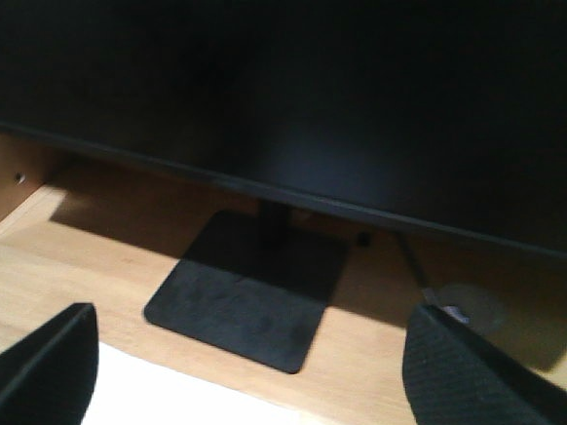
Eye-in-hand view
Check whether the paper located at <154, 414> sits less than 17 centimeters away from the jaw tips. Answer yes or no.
No.
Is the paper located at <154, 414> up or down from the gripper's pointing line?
Down.
